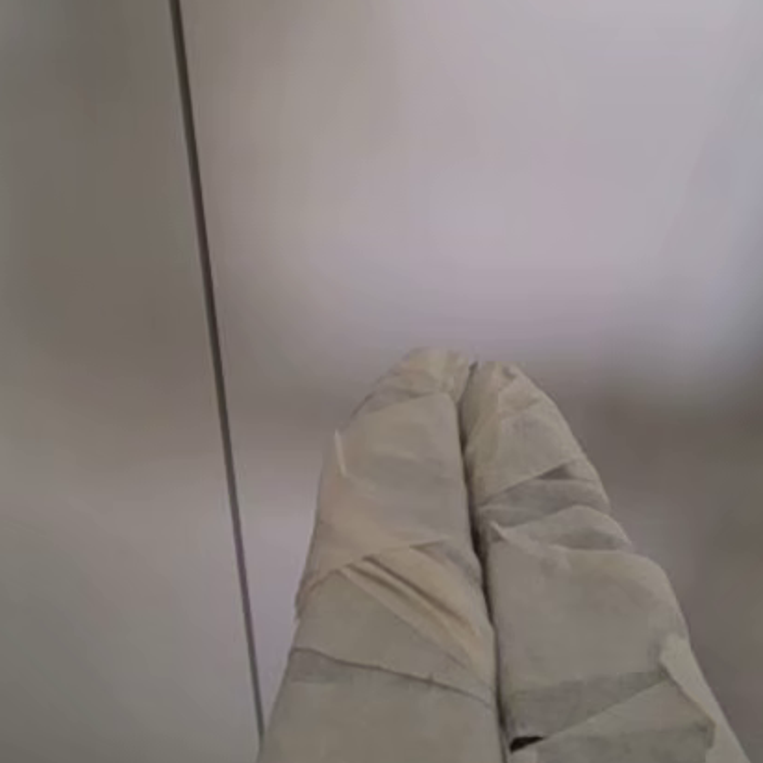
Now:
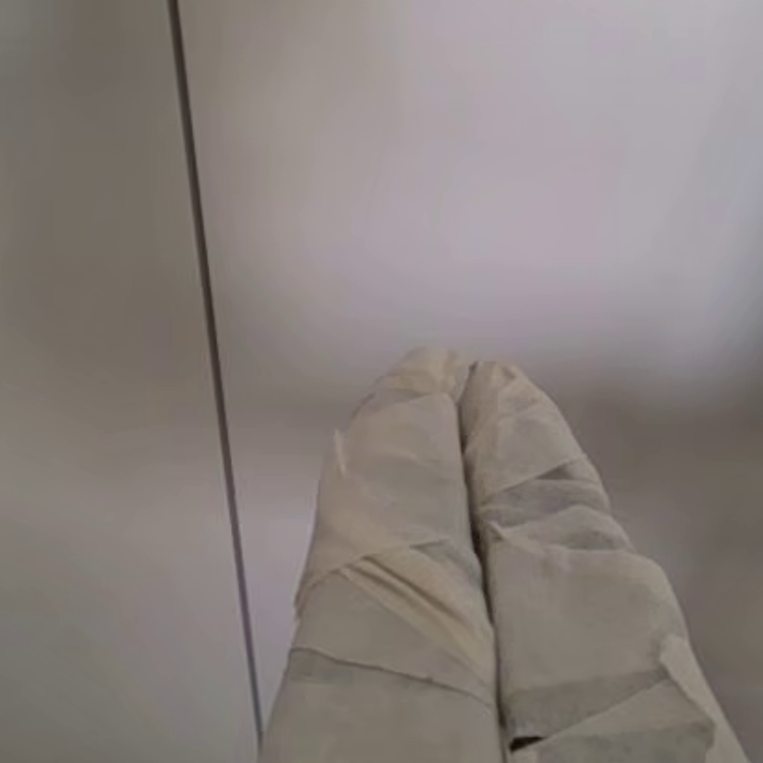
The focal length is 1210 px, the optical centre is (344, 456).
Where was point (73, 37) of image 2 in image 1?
[74, 37]
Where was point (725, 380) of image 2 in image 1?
[727, 381]
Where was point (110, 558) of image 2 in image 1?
[111, 557]
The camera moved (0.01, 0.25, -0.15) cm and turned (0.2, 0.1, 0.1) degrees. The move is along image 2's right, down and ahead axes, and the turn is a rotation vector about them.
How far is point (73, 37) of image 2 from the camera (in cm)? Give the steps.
Match in image 1: (74, 37)
Lens distortion: small
Without the rotation = (74, 37) rotated by (-0.2, -0.1, -0.1) degrees = (71, 42)
Parallax in y = 42 − 37 = 5 px, too small to triangulate
Depth ≈ 49.5 cm
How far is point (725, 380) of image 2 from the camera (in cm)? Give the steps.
Match in image 1: (727, 381)
Lens distortion: small
Without the rotation = (727, 381) rotated by (-0.2, -0.1, -0.1) degrees = (724, 385)
Parallax in y = 385 − 380 = 5 px, too small to triangulate
Depth ≈ 61.8 cm
